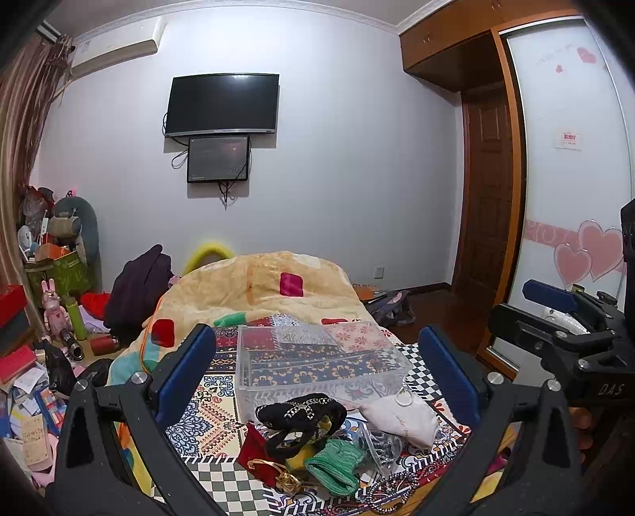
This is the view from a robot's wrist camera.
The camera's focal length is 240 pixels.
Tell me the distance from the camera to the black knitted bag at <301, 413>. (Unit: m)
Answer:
0.20
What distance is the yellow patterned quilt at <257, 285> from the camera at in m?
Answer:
0.80
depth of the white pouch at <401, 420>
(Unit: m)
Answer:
0.23
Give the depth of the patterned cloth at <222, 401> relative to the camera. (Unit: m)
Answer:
0.30
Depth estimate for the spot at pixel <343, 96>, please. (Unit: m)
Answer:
1.50
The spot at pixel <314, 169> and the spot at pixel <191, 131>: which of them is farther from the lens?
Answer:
spot at pixel <314, 169>
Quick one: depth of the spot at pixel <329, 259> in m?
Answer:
1.81
